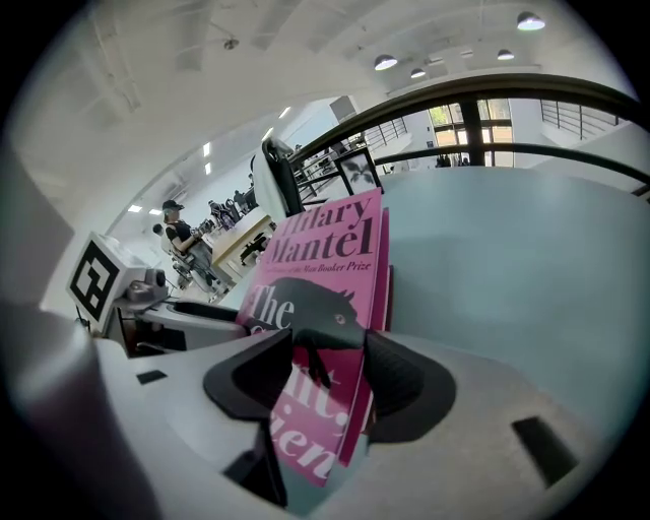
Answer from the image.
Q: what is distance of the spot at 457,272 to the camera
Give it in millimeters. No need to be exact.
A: Along the camera's viewing axis, the spot at 457,272 is 184 millimeters out.
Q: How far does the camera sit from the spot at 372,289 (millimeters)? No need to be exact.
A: Along the camera's viewing axis, the spot at 372,289 is 110 millimeters out.
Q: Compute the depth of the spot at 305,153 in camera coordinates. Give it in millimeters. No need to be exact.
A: In camera coordinates, the spot at 305,153 has a depth of 873 millimeters.
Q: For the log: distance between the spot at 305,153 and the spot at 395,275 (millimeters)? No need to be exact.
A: The estimated distance from the spot at 395,275 to the spot at 305,153 is 971 millimeters.
